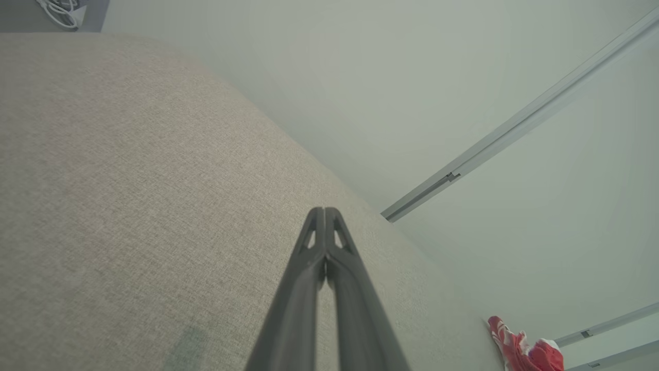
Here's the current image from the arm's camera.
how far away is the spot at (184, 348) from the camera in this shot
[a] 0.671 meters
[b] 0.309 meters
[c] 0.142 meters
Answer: [c]
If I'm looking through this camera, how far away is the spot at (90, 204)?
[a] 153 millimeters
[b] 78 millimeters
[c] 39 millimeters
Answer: [a]
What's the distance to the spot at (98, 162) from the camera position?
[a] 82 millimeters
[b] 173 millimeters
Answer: [b]
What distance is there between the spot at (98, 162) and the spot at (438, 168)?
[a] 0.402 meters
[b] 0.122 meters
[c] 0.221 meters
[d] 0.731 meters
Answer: [d]
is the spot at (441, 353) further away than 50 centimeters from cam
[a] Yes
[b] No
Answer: [b]
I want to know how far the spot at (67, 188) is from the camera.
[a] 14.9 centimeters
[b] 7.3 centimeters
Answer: [a]
